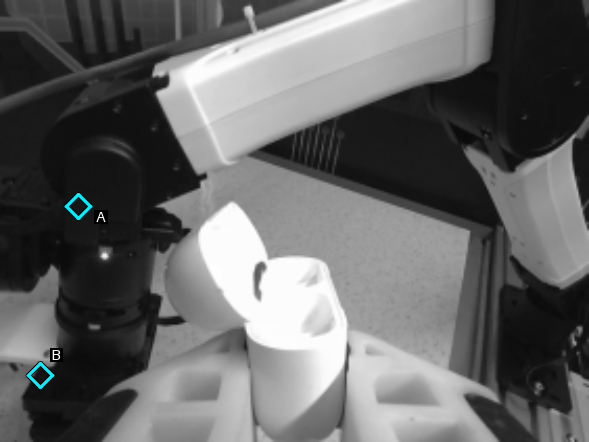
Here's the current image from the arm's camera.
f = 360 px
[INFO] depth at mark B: 9.0 in
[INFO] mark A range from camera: 6.6 in
